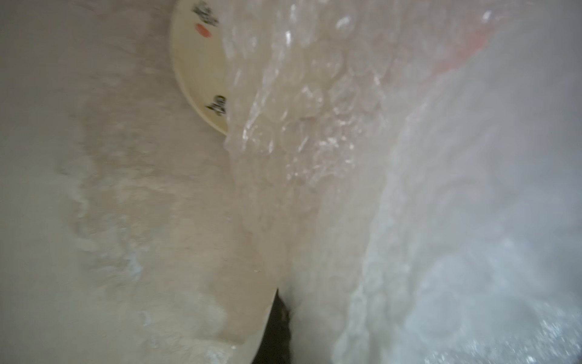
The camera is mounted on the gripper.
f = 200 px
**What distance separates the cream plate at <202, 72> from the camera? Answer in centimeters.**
18.5 centimeters

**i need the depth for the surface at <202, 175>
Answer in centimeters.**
18.8 centimeters

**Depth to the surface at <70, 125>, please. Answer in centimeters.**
17.5 centimeters

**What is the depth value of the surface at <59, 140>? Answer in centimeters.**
17.4 centimeters

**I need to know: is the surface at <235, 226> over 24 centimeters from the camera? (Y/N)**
N

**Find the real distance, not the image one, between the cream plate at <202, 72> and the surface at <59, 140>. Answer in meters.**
0.133 meters

